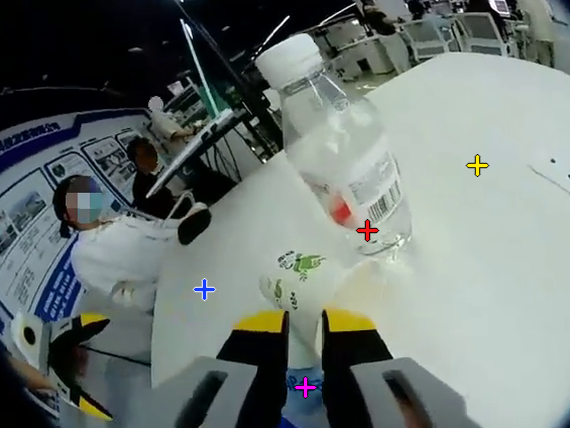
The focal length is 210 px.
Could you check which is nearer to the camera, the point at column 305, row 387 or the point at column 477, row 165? The point at column 305, row 387
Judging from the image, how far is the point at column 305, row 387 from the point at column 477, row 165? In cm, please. 28.0 cm
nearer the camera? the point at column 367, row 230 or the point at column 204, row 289 The point at column 367, row 230
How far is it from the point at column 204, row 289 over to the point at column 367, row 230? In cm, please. 26.4 cm
